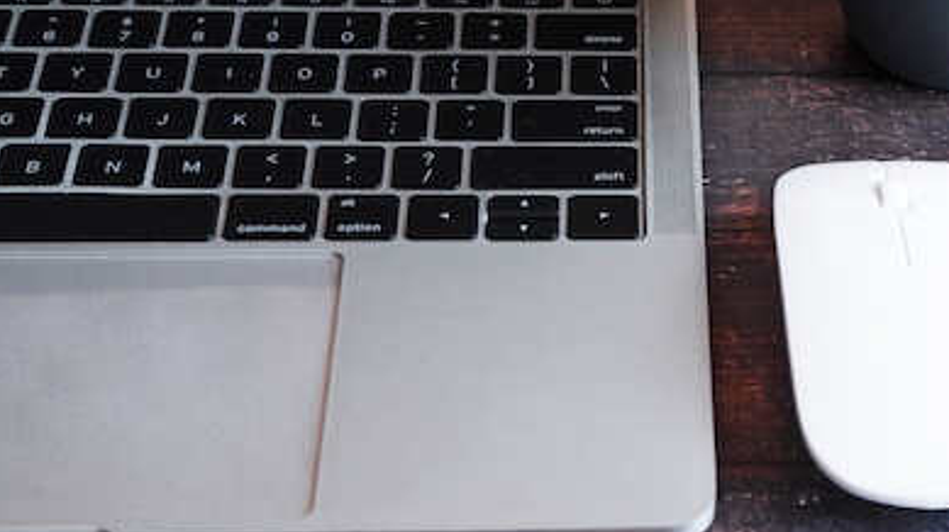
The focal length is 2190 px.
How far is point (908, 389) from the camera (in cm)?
48.7
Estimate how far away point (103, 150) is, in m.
0.542
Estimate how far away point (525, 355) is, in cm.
50.3
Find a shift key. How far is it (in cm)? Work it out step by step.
Pixel: (555, 169)
Opposite edges: (472, 172), (637, 169)
Size in pixels = √((637 − 472)² + (172 − 169)²) = 165 px
Real size ≈ 4.1 cm
Distance from the camera = focal length × real size / size in pixels = 2190 × 4.1 / 165 = 54.4 cm
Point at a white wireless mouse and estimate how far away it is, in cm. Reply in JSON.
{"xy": [913, 333], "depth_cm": 49.7}
